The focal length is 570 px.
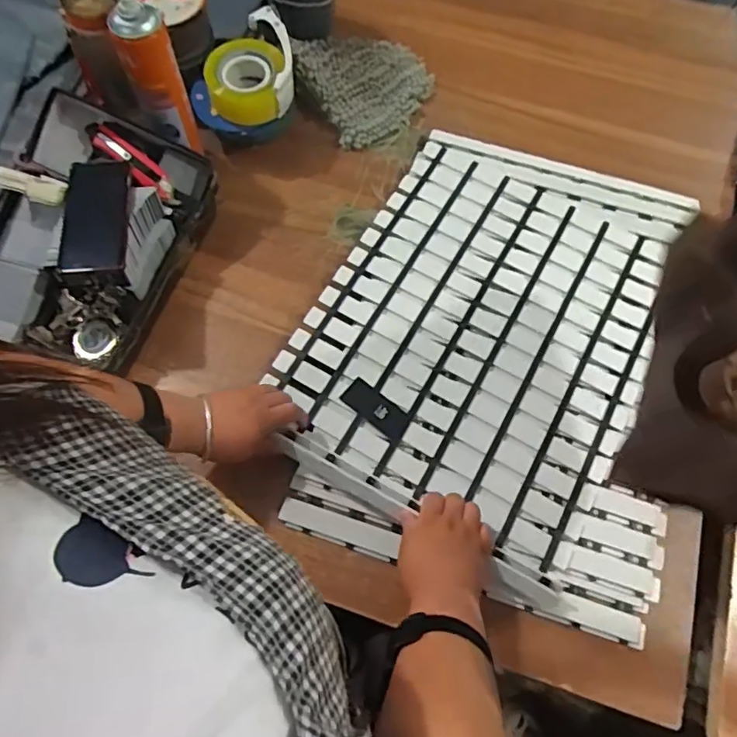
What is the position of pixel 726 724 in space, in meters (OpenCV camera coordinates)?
(0.385, 0.383, 0.609)

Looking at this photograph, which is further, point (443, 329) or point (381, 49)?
point (381, 49)

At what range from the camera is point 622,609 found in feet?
2.16

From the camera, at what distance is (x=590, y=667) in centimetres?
63.4

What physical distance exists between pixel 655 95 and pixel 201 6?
0.80 metres

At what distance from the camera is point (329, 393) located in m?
0.74

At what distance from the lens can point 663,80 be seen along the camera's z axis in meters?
1.04

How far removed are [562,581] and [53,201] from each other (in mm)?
787

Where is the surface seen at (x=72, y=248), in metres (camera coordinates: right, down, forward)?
(-0.359, -0.145, 0.688)

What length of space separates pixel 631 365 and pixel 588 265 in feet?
0.54

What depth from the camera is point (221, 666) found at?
23.1 cm

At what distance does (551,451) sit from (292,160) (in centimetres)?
62.1

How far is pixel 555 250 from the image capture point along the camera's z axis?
83.1cm

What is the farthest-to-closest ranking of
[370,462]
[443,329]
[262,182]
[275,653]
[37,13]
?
[37,13], [262,182], [443,329], [370,462], [275,653]

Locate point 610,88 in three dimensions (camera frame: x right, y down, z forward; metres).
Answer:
(0.452, -0.523, 1.057)

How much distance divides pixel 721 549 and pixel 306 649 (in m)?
0.61

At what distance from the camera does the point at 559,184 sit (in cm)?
88.9

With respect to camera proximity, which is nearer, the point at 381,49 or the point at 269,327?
the point at 269,327

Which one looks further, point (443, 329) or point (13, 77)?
point (13, 77)

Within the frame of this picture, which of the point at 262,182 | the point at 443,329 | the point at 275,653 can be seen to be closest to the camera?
the point at 275,653

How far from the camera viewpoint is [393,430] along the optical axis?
720 mm

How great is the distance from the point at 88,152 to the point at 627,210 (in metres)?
0.80

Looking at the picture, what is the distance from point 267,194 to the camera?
2.995 ft
